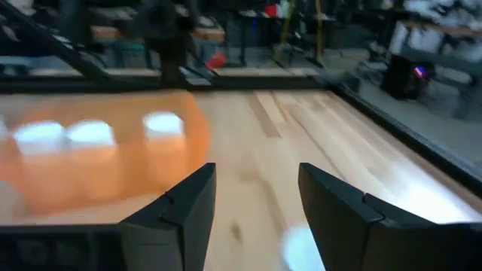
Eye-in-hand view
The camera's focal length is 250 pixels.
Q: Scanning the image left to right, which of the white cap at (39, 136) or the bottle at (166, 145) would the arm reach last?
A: the bottle
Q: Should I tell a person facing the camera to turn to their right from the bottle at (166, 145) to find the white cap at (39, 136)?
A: yes
